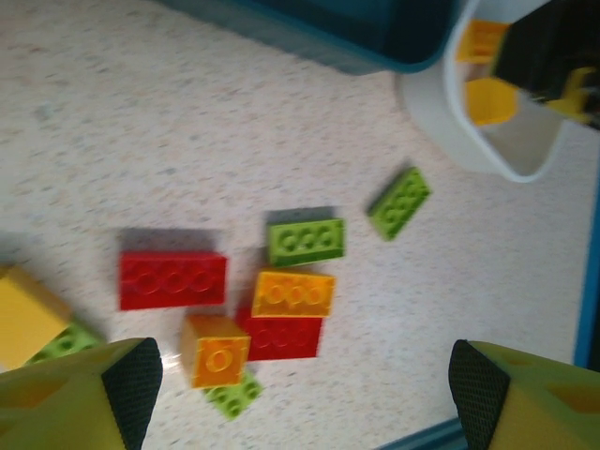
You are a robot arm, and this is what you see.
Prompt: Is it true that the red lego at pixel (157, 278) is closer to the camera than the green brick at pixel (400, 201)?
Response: Yes.

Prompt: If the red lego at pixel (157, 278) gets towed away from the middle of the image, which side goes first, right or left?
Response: Left.

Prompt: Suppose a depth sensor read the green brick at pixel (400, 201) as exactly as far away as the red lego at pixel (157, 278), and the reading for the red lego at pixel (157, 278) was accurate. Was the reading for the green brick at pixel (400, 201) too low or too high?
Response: Too low.

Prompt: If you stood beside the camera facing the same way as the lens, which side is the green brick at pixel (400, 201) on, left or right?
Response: Right.

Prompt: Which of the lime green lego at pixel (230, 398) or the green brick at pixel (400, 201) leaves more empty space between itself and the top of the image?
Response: The lime green lego.

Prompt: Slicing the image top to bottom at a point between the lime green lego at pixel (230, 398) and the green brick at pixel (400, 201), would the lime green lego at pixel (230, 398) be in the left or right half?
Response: Left.

